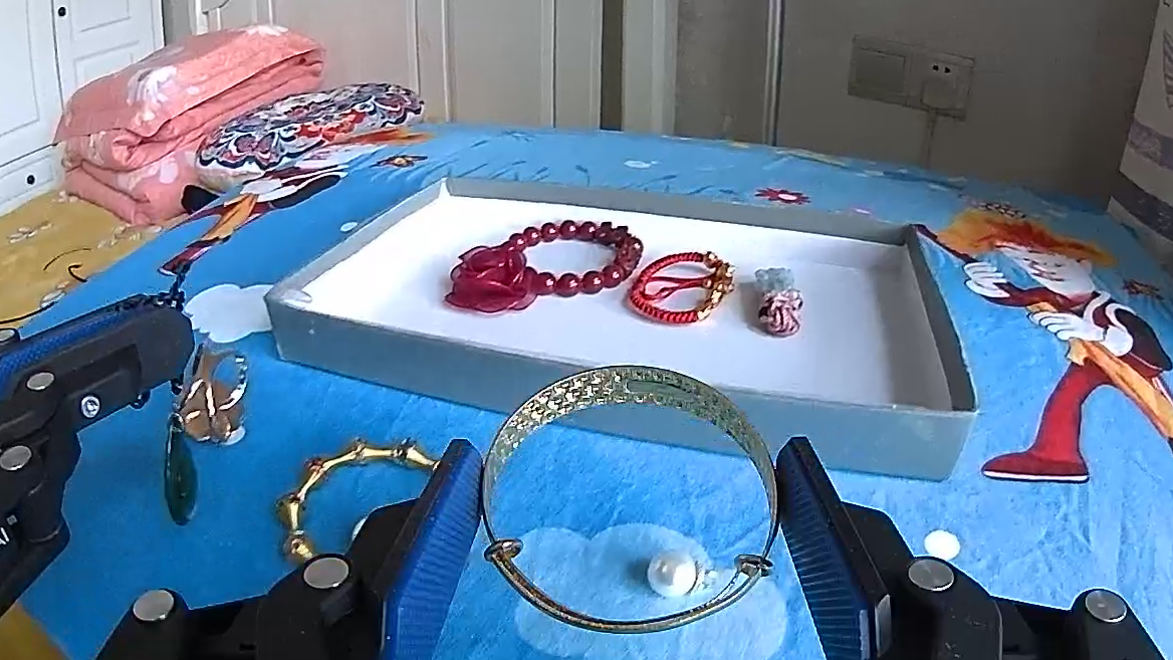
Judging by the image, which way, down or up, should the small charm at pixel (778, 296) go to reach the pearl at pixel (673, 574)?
down
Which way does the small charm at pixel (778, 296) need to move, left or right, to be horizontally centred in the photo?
left
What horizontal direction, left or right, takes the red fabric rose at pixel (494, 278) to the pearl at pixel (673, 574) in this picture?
right
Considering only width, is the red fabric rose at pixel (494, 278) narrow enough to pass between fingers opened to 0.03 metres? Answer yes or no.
no
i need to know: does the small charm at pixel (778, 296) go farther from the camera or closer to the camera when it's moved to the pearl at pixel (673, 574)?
closer
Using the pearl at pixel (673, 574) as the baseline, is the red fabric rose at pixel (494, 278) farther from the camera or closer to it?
farther
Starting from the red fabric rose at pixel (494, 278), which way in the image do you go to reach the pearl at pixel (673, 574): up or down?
down
